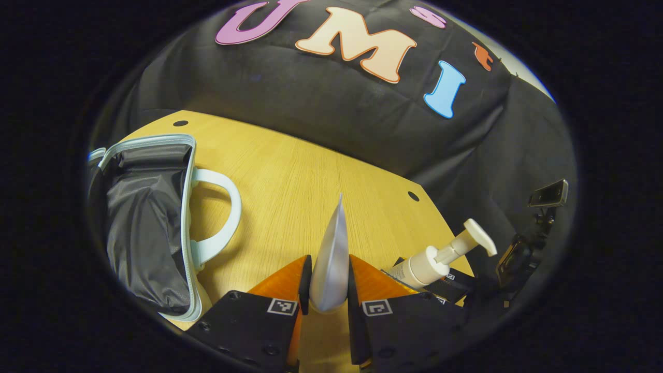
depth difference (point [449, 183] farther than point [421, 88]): 0.26 m.
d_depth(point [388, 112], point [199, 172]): 0.30 m.
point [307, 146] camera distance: 0.51 m.
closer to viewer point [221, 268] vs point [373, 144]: Point [221, 268].
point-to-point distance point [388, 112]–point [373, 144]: 0.14 m.
